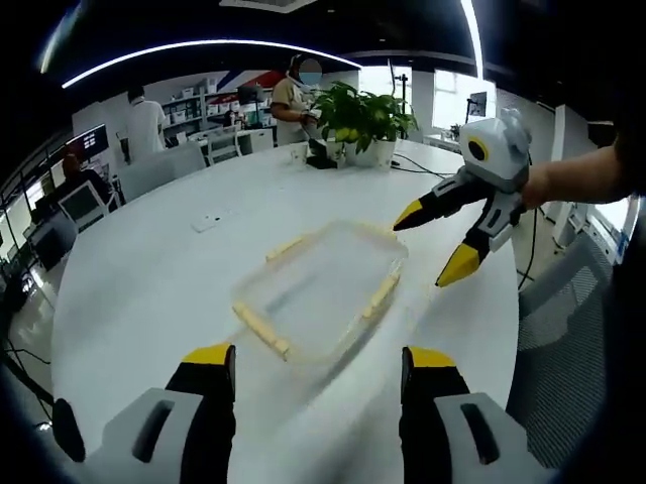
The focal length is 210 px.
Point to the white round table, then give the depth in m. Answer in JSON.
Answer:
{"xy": [141, 292], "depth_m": 0.249}

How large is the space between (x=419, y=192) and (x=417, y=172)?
225mm

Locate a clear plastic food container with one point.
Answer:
[323, 287]

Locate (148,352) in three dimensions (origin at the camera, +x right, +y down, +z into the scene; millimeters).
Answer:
(-207, 125, 174)

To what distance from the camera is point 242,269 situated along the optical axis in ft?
0.978

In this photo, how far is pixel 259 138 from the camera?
113.29 inches

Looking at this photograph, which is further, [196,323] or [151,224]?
[151,224]

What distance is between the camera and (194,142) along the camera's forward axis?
2.738 ft

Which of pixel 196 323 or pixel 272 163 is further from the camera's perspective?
pixel 272 163

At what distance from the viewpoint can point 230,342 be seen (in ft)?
0.666

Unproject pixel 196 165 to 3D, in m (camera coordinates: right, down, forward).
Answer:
(-0.600, -0.408, 0.858)

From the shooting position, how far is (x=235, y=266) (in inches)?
11.98

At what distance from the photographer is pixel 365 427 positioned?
0.436ft

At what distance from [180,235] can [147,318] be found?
217mm

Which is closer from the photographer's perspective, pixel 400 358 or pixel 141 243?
pixel 400 358

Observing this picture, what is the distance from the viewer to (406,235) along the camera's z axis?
1.211 feet

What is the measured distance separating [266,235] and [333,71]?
732.0 cm

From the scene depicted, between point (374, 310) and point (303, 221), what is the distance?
28.0 centimetres

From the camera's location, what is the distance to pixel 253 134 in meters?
2.766
